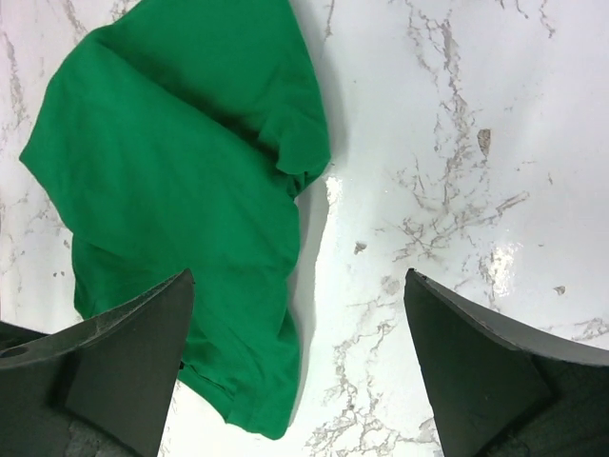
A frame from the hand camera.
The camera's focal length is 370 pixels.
Question: Less than 29 centimetres from the camera: is that where the point at (54, 224) is?
A. No B. Yes
Answer: A

Question: For this image, determine the depth of the point at (516, 301).
A. 22 centimetres B. 38 centimetres
Answer: A

Question: which of the point at (147, 407) and the point at (286, 372) does the camera see from farther away
A. the point at (286, 372) B. the point at (147, 407)
Answer: A

Question: What's the camera's distance to the point at (96, 167)?
A. 57 centimetres B. 6 centimetres C. 13 centimetres D. 28 centimetres
Answer: D

Question: what is distance between the point at (286, 372) and the point at (317, 140)
A. 17 centimetres B. 9 centimetres
Answer: A

Question: Find the depth of the point at (524, 142).
A. 96 centimetres B. 44 centimetres C. 21 centimetres
Answer: C

Question: Give me the range from the camera to the point at (317, 140).
A. 23 centimetres B. 79 centimetres C. 43 centimetres D. 144 centimetres
Answer: A

Question: Please give distance of the point at (54, 224) from the point at (516, 301).
A. 5 centimetres B. 10 centimetres C. 41 centimetres D. 20 centimetres
Answer: C

